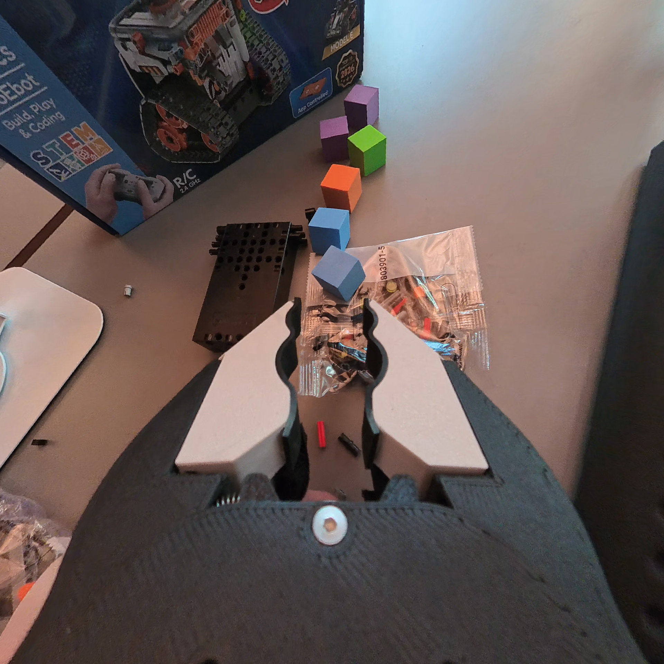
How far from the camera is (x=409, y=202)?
241 millimetres

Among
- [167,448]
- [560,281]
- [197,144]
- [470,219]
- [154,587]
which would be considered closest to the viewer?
[154,587]

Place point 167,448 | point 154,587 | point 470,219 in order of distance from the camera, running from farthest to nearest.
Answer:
1. point 470,219
2. point 167,448
3. point 154,587

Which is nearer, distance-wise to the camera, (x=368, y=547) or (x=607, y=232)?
(x=368, y=547)

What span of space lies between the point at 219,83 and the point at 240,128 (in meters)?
0.039

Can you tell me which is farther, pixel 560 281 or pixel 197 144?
pixel 197 144

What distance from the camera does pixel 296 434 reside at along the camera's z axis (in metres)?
0.078

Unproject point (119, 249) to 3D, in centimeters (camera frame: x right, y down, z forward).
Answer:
(-21.1, -8.2, 27.7)

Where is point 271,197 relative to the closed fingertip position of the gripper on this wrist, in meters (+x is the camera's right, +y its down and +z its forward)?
(-0.058, -0.114, 0.118)

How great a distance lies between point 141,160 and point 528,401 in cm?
35.2

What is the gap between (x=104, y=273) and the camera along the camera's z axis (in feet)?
0.881

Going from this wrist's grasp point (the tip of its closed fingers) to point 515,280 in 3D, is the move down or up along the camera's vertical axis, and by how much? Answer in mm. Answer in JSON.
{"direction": "up", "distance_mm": 22}

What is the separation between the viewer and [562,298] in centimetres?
19.0

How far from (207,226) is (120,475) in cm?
25.9

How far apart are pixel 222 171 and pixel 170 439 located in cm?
30.9

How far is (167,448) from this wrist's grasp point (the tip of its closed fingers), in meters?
0.103

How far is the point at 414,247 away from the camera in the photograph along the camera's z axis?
0.213m

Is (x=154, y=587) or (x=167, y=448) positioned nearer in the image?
(x=154, y=587)

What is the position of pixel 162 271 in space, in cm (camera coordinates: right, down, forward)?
(-15.7, -5.6, 25.8)

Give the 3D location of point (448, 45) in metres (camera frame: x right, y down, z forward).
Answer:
(0.129, -0.318, 0.309)

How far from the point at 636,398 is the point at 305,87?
0.363 metres

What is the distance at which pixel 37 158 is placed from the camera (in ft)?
0.666

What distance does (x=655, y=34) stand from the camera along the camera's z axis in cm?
26.4

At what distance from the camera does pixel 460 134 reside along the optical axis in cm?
25.9

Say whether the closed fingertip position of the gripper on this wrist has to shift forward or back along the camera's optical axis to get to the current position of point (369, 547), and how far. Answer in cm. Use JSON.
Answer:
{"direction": "back", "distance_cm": 10.5}

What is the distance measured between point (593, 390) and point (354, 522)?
193 millimetres

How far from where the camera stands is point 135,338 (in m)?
0.235
